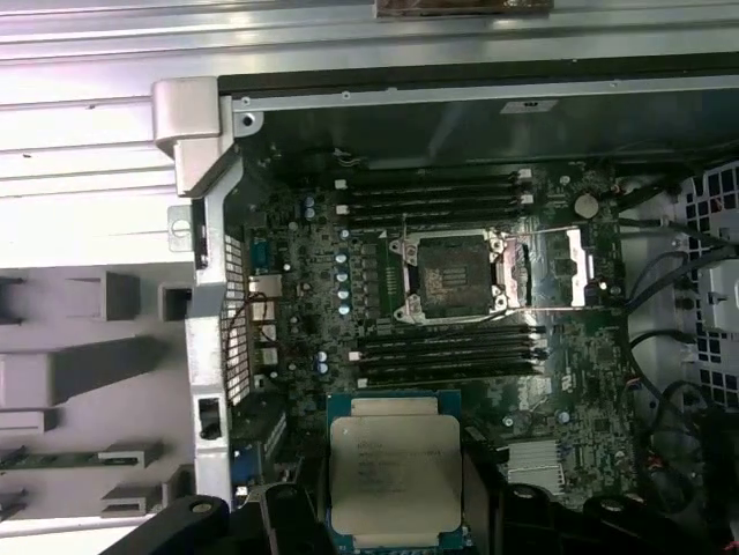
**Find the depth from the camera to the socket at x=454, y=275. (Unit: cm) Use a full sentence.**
Relative to the camera, the socket at x=454, y=275 sits at a depth of 37.5 cm.

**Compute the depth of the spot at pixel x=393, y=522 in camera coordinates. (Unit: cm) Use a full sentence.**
Along the camera's viewing axis, the spot at pixel x=393, y=522 is 14.4 cm out.

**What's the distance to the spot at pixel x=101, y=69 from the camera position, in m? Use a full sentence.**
From where the picture was taken, the spot at pixel x=101, y=69 is about 0.394 m away.

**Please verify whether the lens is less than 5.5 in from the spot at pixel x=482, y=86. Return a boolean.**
false

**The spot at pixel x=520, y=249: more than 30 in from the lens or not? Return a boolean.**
false

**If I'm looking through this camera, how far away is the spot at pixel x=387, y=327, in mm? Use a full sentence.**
The depth of the spot at pixel x=387, y=327 is 374 mm.

